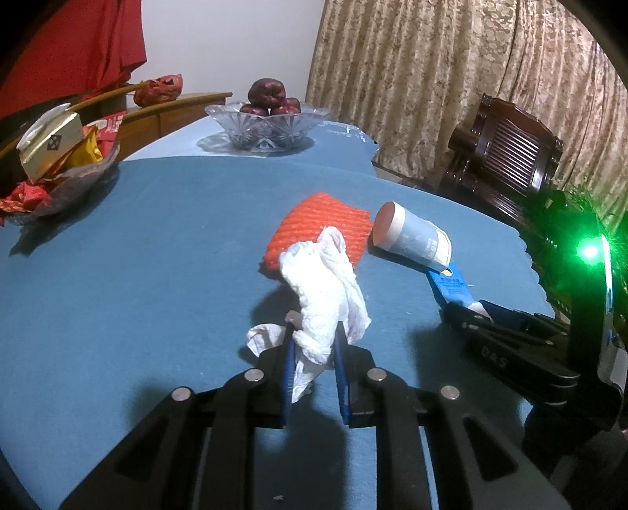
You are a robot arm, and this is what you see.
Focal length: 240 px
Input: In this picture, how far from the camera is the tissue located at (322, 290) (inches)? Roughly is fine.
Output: 4
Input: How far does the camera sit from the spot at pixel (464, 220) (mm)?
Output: 320
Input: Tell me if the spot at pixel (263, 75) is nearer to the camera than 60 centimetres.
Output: no
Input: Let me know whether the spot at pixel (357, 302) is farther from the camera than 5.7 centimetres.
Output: yes
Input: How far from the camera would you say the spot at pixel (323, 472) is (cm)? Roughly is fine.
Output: 10
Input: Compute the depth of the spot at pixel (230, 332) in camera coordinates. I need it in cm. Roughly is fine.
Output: 16
